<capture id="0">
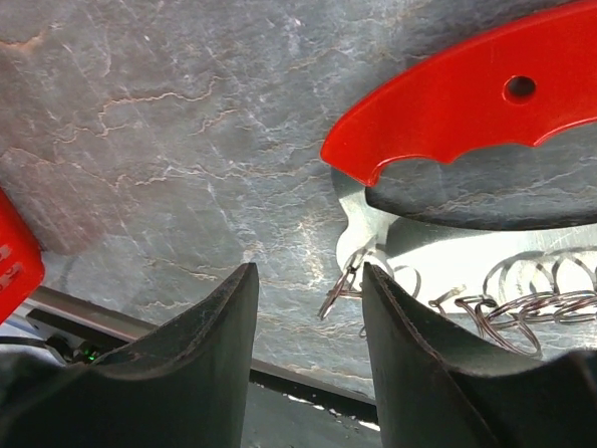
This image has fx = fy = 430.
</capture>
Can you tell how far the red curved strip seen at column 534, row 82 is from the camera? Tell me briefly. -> It's about 9.7 cm away.
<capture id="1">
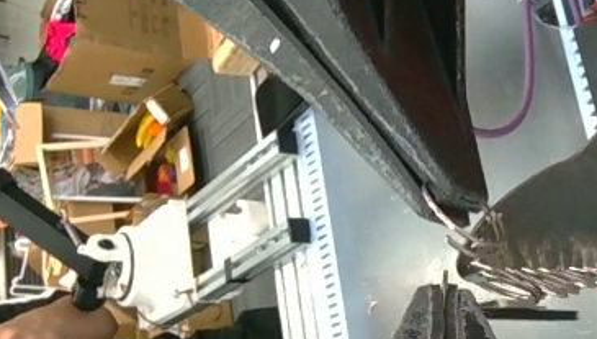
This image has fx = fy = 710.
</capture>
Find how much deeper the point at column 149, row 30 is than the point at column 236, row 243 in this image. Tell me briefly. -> Around 213.4 cm deeper.
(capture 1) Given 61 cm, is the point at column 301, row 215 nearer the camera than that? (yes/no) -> no
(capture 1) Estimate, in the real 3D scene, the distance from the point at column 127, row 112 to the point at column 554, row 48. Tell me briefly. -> Roughly 298.4 cm in a straight line.
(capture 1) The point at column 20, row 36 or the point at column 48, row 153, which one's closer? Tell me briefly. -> I'd say the point at column 48, row 153.
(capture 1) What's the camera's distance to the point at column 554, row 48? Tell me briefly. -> I'd estimate 54.4 cm.
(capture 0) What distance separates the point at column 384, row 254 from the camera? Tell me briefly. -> That's 15.4 cm.
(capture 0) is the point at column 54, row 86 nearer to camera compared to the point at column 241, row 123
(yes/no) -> no
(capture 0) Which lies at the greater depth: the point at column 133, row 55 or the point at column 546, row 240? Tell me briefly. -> the point at column 133, row 55
